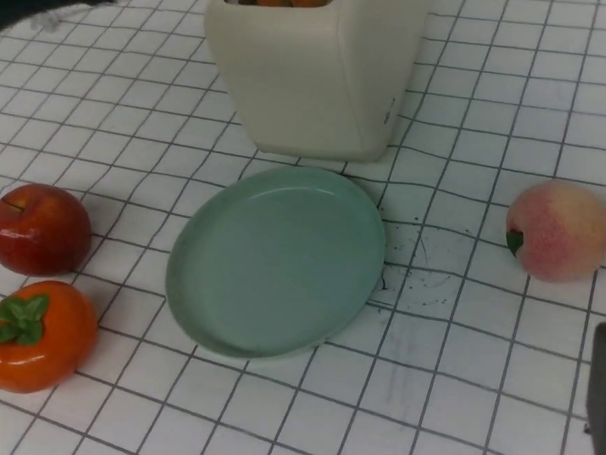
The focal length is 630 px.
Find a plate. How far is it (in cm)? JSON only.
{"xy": [279, 247], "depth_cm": 54.9}
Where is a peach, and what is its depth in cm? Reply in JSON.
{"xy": [560, 219], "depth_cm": 44.4}
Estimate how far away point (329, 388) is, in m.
0.472
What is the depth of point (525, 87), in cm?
63.0
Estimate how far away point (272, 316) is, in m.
0.510
